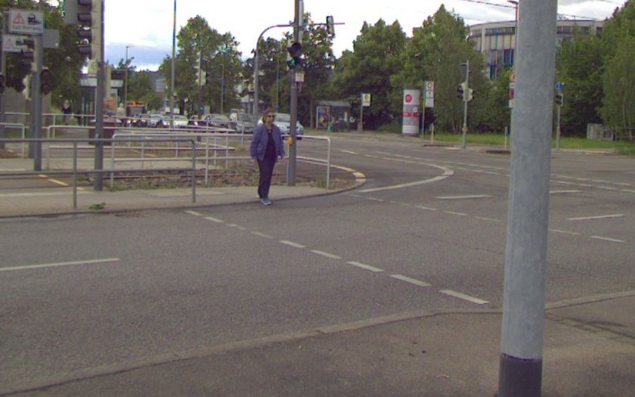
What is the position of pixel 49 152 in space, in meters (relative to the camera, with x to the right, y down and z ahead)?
(-7.40, -1.20, 20.44)

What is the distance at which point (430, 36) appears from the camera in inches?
2851

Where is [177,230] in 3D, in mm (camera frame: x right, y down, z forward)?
(-1675, 359, 9040)

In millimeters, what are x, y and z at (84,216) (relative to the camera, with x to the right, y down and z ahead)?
(-3023, 230, 9731)

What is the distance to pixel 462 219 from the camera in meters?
11.1

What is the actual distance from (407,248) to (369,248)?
410 mm

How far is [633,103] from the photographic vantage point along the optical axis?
5406cm

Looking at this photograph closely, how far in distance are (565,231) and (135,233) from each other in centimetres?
553

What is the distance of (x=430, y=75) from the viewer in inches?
2446

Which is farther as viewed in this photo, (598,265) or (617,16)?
(617,16)

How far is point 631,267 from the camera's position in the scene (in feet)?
25.7

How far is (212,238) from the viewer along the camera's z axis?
8.42m

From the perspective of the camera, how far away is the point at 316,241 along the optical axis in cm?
864

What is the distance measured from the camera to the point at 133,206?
1092cm

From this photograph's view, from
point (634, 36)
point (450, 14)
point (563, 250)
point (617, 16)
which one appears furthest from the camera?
point (617, 16)

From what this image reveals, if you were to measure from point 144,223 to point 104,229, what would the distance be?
0.65 m

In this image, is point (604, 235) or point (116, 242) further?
point (604, 235)

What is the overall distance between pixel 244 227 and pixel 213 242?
3.78ft

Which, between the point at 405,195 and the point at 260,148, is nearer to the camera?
the point at 260,148

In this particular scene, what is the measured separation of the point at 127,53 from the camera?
3027 inches

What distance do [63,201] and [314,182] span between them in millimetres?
5879

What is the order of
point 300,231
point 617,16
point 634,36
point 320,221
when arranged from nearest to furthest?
point 300,231, point 320,221, point 634,36, point 617,16

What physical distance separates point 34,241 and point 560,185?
40.1 feet
